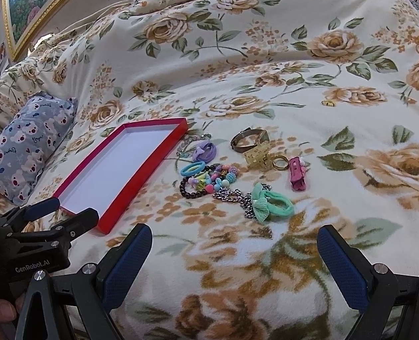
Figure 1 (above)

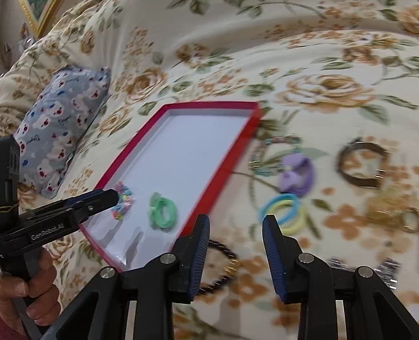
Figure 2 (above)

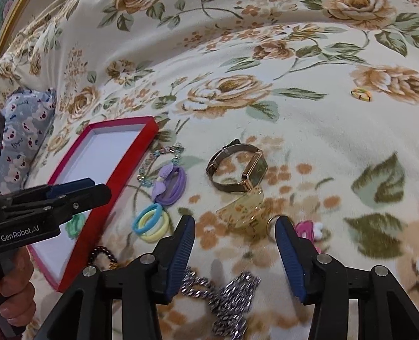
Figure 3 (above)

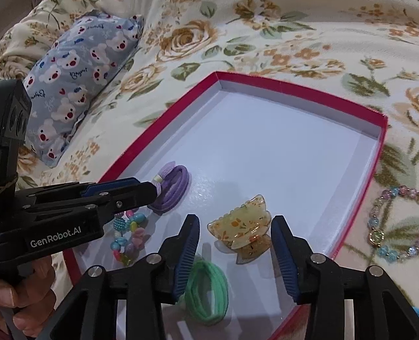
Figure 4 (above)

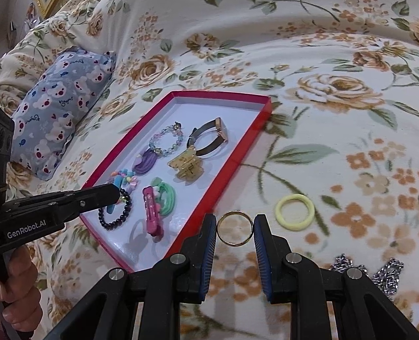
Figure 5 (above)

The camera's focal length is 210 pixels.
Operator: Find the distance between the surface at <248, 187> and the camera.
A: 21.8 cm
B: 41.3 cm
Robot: A: 21.8 cm
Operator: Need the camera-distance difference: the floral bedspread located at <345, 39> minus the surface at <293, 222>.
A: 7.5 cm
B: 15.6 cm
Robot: B: 15.6 cm
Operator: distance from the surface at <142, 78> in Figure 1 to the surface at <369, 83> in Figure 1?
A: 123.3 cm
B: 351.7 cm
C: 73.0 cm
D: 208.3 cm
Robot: C: 73.0 cm
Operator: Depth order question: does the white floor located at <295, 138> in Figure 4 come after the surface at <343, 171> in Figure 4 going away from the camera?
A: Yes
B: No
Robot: A: Yes
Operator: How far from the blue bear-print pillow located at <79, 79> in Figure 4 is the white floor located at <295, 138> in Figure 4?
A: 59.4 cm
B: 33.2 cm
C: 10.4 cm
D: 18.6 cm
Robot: A: 59.4 cm
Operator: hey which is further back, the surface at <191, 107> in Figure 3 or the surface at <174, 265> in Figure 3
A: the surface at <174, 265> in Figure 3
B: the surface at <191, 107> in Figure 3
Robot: B: the surface at <191, 107> in Figure 3
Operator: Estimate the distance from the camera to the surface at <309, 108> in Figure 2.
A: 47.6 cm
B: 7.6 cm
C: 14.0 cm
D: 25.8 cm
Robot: D: 25.8 cm
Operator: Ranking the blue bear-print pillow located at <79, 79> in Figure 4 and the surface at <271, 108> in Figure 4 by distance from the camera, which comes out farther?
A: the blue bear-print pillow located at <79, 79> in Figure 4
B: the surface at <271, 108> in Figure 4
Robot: A: the blue bear-print pillow located at <79, 79> in Figure 4
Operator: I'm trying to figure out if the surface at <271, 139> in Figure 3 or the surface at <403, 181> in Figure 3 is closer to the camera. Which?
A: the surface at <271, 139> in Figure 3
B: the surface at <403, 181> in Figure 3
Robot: B: the surface at <403, 181> in Figure 3
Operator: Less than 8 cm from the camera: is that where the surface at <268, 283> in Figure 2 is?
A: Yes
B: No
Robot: B: No
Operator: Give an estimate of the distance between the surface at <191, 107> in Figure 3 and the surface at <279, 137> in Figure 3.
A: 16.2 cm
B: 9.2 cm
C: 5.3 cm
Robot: A: 16.2 cm
